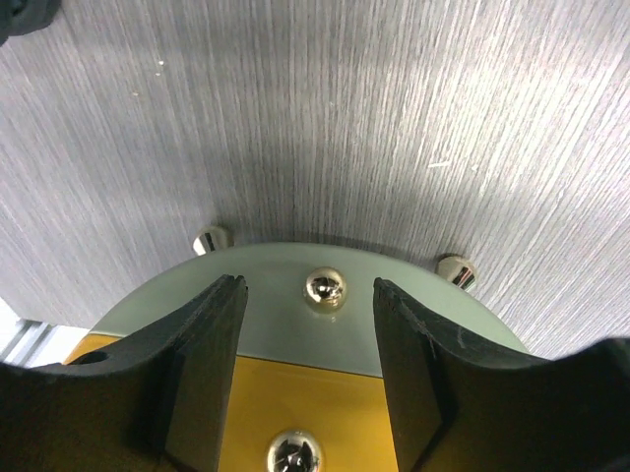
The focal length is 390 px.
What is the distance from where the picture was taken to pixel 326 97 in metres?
0.181

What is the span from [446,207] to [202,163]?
14.0cm

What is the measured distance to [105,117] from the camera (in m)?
0.207

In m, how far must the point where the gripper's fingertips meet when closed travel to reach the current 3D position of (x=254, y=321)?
0.039

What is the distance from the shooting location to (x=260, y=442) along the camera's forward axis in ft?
0.463

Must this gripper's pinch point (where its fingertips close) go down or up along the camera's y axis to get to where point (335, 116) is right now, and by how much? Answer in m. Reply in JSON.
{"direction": "up", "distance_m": 0.077}

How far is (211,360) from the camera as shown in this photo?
0.340ft

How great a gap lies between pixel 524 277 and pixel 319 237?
0.134m

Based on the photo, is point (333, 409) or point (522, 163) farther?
point (522, 163)

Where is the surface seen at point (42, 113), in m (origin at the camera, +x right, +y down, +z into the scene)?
(-0.151, -0.069, 0.211)

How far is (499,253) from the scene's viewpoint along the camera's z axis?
23.4 centimetres

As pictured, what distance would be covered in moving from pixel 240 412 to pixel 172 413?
79mm

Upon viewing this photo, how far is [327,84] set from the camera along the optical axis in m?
0.176

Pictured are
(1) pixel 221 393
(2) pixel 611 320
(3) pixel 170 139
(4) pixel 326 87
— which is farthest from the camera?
(2) pixel 611 320

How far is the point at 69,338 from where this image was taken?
443 mm

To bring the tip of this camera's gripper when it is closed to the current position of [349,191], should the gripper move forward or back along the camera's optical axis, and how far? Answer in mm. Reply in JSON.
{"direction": "forward", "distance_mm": 68}

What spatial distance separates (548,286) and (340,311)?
0.155 m

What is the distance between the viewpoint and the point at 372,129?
0.189 meters

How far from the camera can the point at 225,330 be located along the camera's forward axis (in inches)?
4.82

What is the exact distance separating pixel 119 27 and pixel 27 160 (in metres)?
0.122

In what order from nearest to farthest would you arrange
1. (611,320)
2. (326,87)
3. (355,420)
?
1. (355,420)
2. (326,87)
3. (611,320)

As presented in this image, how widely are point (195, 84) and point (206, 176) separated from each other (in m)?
0.056

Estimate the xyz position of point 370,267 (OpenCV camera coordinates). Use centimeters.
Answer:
(2.8, 1.5, 19.9)

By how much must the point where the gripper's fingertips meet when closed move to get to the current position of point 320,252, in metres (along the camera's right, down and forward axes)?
(0.006, -0.011, 0.051)

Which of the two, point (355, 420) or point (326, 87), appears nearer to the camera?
point (355, 420)

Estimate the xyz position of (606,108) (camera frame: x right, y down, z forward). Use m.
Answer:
(0.126, -0.056, 0.165)

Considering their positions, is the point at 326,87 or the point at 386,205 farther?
the point at 386,205
